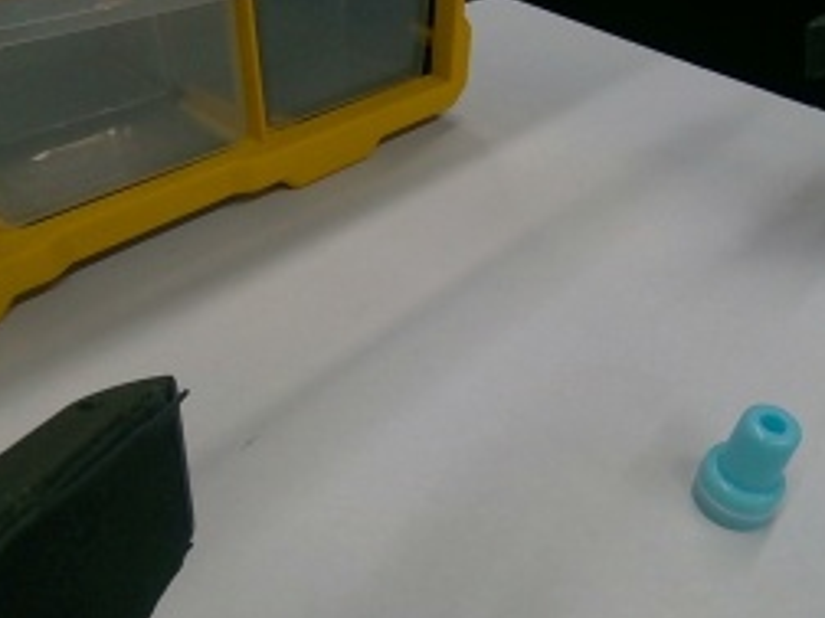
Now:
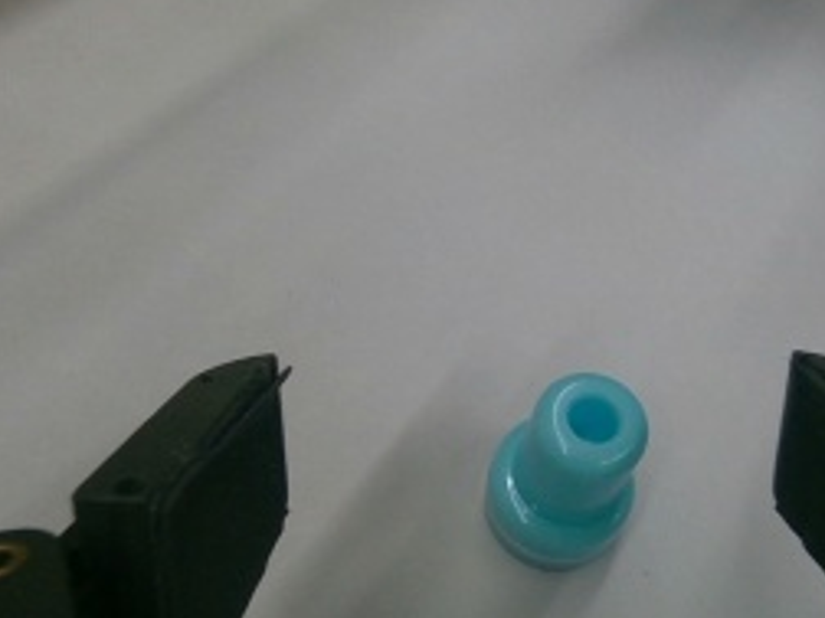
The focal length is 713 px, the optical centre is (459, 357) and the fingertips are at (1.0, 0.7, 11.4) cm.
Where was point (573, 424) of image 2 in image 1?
[763, 424]
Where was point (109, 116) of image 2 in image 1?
[436, 271]
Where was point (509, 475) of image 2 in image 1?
[716, 466]
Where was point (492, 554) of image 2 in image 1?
[701, 519]
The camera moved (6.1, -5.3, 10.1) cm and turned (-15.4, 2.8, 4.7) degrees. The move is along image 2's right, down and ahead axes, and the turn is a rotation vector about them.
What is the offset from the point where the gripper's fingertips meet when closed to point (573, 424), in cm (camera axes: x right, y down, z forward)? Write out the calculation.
Same point in image 1: (763, 424)
Lens distortion: small
Corrected for the turn = (763, 424) rotated by (15.4, -2.8, -4.7) degrees = (723, 208)
Shift in y = 208 - 424 = -216 px
Pixels from centre = 208 - 357 = -149 px
Depth = (focal length × move down - pixels from centre × move ahead) / shift = (713 × (-5.3) - (-149) × 10.1) / (-216) = (-3778.9 - (-1504.9)) / (-216) = -2274 / (-216) = 10.5 cm
Right of the camera = (x - centre x) × depth / focal length = (573 - 459) × 10.5 / 713 = 1.7 cm
Down from the camera = (y - centre y) × depth / focal length = (424 - 357) × 10.5 / 713 = 1.0 cm
From the fingertips = (right, down, depth) - fingertips = (1.7, 1.0, 10.5) - (1.0, 0.7, 11.4) = (0.7, 0.3, -0.9) cm
Between the fingers? yes
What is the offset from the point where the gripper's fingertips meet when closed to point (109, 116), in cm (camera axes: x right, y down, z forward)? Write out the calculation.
Same point in image 1: (436, 271)
Lens distortion: small
Corrected for the turn = (436, 271) rotated by (15.4, -2.8, -4.7) degrees = (382, 68)
Shift in x = 382 - 109 = 273 px
Pixels from centre = 382 - 459 = -77 px
Depth = (focal length × move right - pixels from centre × move ahead) / shift = (713 × 6.1 - (-77) × 10.1) / 273 = (4349.3 - (-777.7)) / 273 = 5127 / 273 = 18.8 cm
Right of the camera = (x - centre x) × depth / focal length = (109 - 459) × 18.8 / 713 = -9.2 cm
Down from the camera = (y - centre y) × depth / focal length = (116 - 357) × 18.8 / 713 = -6.4 cm
From the fingertips = (right, down, depth) - fingertips = (-9.2, -6.4, 18.8) - (1.0, 0.7, 11.4) = (-10.2, -7.1, 7.4) cm
Between the fingers? no
